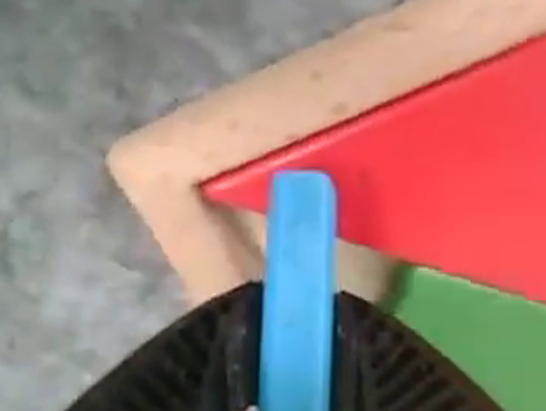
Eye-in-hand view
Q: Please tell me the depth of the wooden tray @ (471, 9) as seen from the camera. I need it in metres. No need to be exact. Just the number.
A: 0.11
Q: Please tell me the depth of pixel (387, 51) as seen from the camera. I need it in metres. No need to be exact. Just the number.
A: 0.11
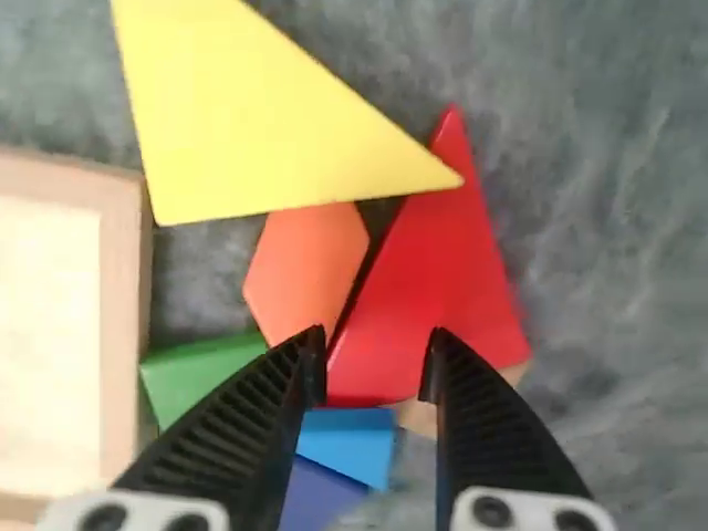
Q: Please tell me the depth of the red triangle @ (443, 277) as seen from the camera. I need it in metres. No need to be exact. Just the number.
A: 0.13
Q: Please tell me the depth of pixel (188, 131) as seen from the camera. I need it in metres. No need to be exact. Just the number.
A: 0.11
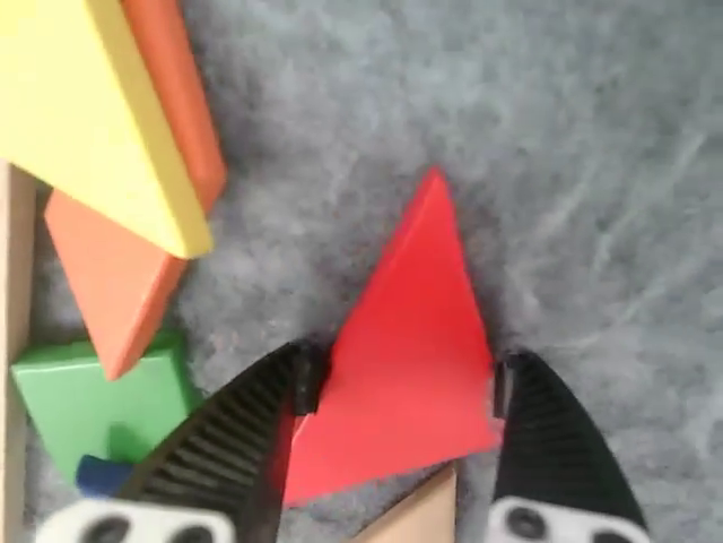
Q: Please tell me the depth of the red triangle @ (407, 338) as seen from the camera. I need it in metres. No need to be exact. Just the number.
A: 0.11
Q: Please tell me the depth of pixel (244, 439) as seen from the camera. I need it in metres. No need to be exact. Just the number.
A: 0.09
